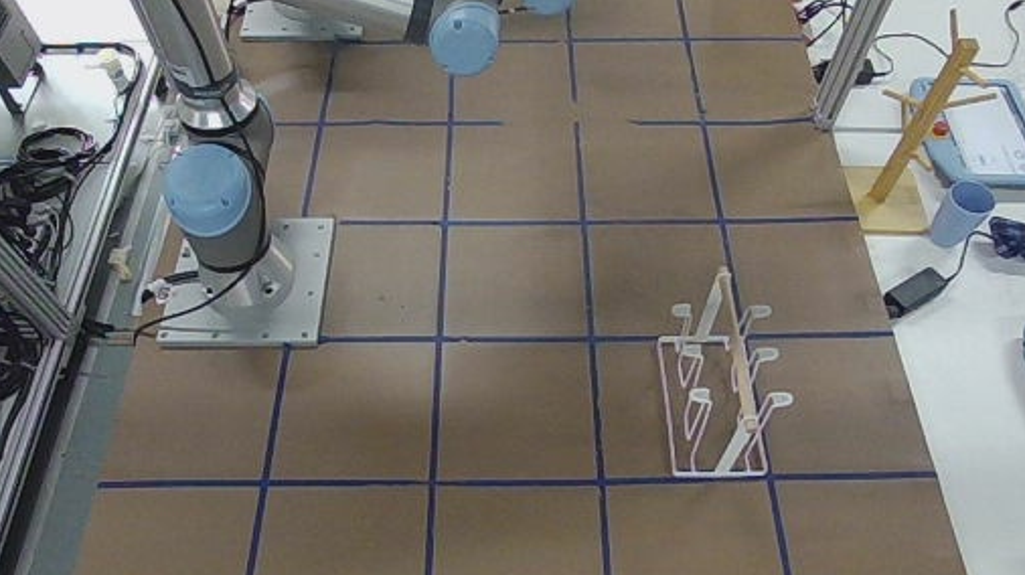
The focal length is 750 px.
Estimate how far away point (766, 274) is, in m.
1.236
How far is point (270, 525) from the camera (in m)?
1.033
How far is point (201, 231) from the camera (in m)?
1.046
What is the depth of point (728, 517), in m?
1.032
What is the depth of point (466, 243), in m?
1.275
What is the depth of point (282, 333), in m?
1.175
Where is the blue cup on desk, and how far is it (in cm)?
(967, 203), 130.5 cm
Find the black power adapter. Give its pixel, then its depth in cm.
(930, 282), 129.8 cm
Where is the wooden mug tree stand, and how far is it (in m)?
(892, 203), 1.394 m
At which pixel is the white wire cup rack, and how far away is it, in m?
(716, 414), 1.111 m
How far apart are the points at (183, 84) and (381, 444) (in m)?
0.565
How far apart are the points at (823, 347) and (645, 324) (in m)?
0.277
